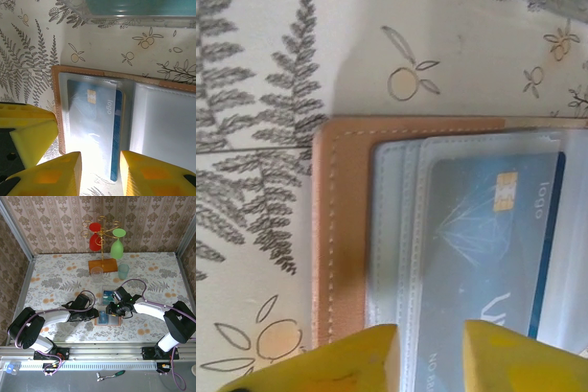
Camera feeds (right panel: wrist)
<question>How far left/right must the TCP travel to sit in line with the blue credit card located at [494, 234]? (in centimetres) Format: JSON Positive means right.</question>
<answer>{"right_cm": 1.8}</answer>
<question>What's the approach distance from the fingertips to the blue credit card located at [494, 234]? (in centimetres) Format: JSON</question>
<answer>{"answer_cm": 3.2}</answer>
